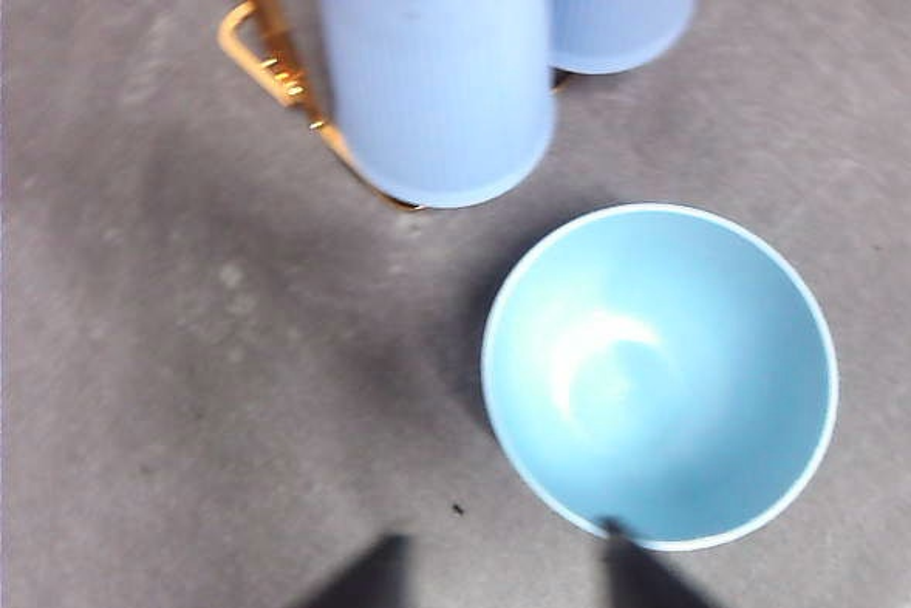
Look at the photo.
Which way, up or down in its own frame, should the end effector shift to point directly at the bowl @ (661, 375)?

down

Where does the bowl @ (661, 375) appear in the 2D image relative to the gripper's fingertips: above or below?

above

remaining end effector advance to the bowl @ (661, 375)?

6.8 in

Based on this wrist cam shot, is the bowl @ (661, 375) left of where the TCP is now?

no

